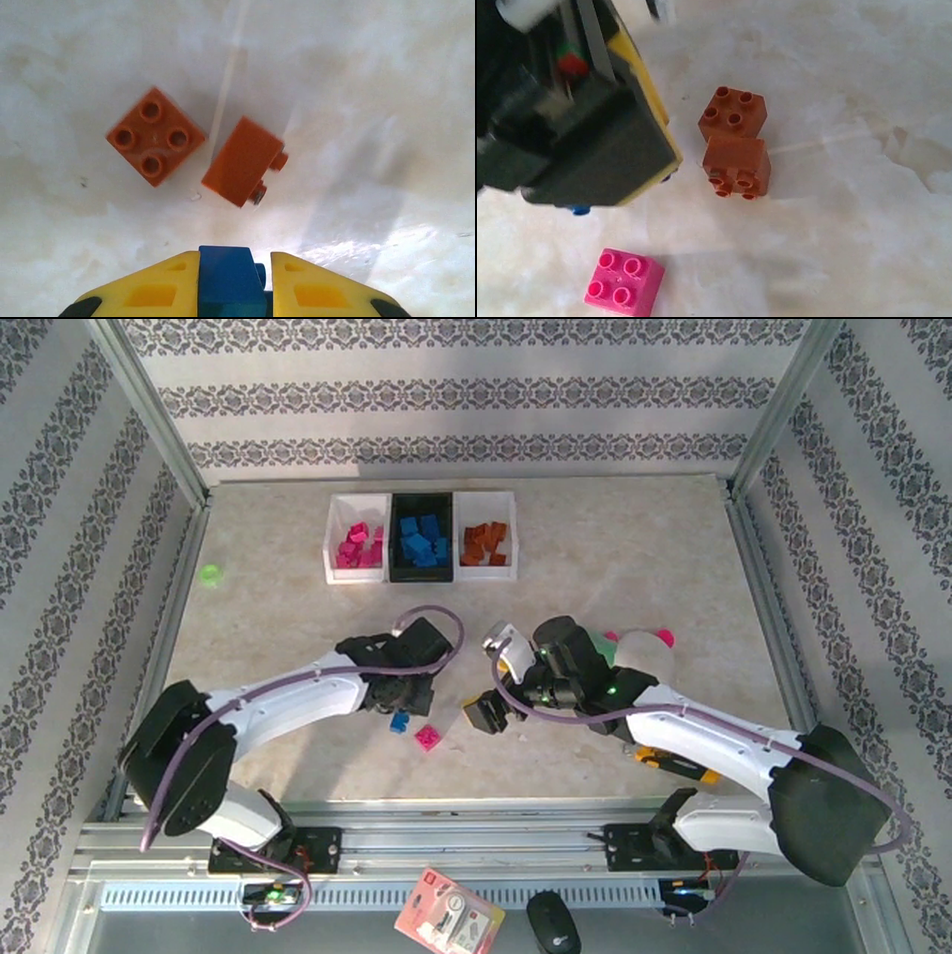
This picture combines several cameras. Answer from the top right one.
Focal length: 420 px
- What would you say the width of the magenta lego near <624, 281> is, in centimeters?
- 3.6 centimeters.
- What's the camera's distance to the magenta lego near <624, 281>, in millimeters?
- 225 millimeters.
